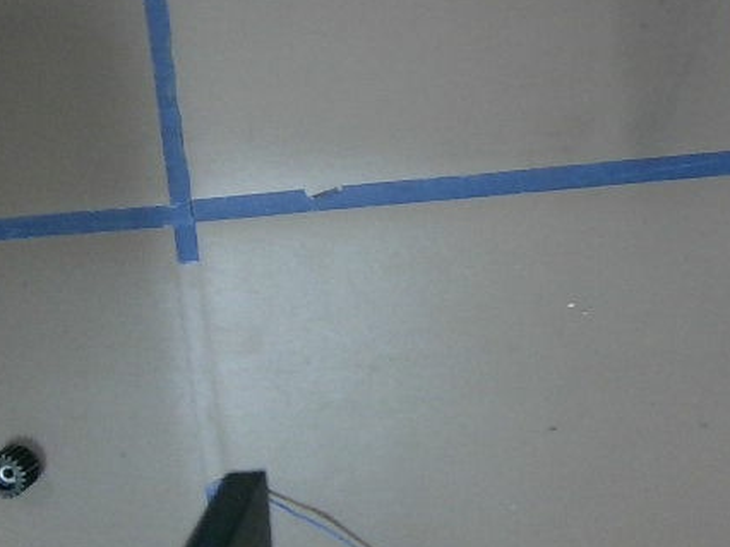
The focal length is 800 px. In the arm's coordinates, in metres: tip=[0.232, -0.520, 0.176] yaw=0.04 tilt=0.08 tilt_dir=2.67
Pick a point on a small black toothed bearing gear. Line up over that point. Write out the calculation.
Small black toothed bearing gear: pixel (11, 470)
Going straight down, the gripper lands at: (508, 301)
Gap right in the picture ~ -0.229 m
Gap up in the picture ~ -0.077 m
Picture right, in the arm's axes = (cos(yaw), sin(yaw)) = (cos(0.04), sin(0.04)) = (0.999, 0.040)
Picture up, in the arm's axes = (-sin(yaw), cos(yaw)) = (-0.040, 0.999)
Move = gap right * picture right + gap up * picture up = -0.229 * (0.999, 0.040) + (-0.077) * (-0.040, 0.999) = (-0.226, -0.086) m
Target = tip + move = (0.232, -0.520) + (-0.226, -0.086) = (0.006, -0.606) m
Length of the move = sqrt((-0.226)**2 + (-0.086)**2) = 0.242 m
Lined up already (within 0.02 m)? 0.242 >= 0.02, so no
